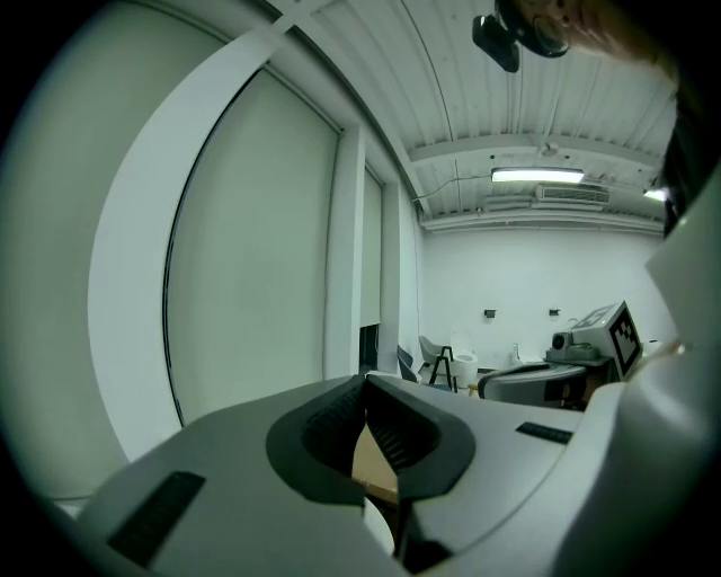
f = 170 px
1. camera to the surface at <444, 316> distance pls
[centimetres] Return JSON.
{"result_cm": 283.0}
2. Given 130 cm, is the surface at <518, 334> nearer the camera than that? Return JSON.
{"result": false}
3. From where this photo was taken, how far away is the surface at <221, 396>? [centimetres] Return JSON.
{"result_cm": 51.9}
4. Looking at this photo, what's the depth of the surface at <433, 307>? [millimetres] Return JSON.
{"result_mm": 2936}
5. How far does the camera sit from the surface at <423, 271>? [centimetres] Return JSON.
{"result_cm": 288.3}
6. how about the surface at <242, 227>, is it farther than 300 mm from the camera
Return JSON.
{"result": true}
